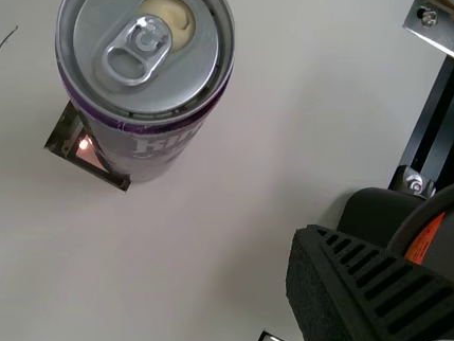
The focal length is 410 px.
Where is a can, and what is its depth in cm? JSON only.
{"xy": [144, 38], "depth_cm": 12.5}
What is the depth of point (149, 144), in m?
0.146
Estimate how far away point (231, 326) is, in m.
0.275
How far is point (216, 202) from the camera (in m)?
0.278
